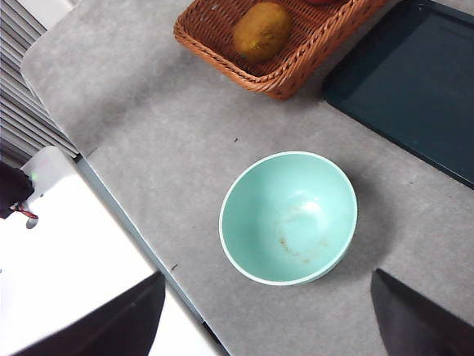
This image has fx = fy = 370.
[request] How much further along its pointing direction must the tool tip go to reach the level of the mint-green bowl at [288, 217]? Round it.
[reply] 23 centimeters
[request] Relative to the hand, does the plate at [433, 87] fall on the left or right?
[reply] right
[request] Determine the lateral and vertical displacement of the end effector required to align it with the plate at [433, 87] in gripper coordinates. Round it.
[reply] right by 16 centimeters; up by 4 centimeters
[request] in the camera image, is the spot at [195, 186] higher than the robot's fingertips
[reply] yes
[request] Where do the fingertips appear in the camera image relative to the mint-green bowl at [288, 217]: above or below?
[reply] below
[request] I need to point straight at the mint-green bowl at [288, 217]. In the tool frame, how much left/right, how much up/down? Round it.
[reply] right by 2 centimeters; down by 8 centimeters
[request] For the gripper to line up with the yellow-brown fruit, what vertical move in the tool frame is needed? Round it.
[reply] up by 9 centimeters
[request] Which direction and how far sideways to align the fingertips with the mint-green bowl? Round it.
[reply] right by 2 centimeters
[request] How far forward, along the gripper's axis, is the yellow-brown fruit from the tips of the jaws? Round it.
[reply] 35 centimeters
